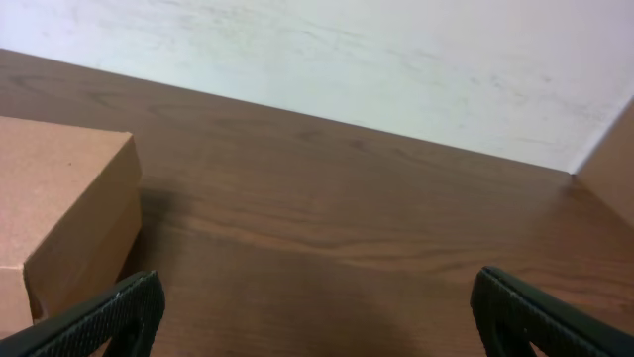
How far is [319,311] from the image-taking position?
0.884ft

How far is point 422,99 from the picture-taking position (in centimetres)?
58.7

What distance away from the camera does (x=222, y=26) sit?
51.8cm

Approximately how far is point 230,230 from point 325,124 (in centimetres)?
32.2

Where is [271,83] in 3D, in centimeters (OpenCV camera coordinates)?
(-7.5, -16.5, 56.9)

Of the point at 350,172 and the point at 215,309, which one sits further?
the point at 350,172

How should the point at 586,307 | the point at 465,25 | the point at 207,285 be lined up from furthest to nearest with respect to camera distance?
the point at 465,25 → the point at 586,307 → the point at 207,285

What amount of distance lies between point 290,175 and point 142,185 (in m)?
0.18

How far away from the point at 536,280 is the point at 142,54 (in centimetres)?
66.7

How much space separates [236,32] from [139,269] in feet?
1.33

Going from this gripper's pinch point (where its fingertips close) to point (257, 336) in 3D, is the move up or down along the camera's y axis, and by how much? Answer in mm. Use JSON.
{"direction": "down", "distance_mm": 85}

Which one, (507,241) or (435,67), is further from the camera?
(435,67)

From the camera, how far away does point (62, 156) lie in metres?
0.20

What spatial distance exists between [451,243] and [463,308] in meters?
0.09

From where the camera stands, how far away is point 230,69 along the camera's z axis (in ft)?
1.83

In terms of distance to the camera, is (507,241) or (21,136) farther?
(507,241)

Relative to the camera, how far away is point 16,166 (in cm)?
18.7

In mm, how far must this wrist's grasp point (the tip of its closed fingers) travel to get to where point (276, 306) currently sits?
187

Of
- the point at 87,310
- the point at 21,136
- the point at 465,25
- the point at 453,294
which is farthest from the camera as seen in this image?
the point at 465,25

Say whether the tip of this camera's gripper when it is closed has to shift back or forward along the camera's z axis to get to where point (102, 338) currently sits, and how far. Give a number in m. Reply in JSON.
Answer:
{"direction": "back", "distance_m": 0.024}

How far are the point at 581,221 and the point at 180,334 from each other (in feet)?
1.90

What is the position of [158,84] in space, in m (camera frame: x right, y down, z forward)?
(-0.280, -0.166, 0.574)

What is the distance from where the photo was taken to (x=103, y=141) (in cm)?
22.9

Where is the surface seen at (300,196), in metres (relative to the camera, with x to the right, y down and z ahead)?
(-0.016, 0.024, 0.395)

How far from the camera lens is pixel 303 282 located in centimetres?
29.1

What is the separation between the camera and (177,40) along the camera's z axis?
1.753 feet

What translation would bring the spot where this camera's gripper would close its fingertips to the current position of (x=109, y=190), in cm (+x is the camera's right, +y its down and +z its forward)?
(-13.6, -2.6, 11.8)
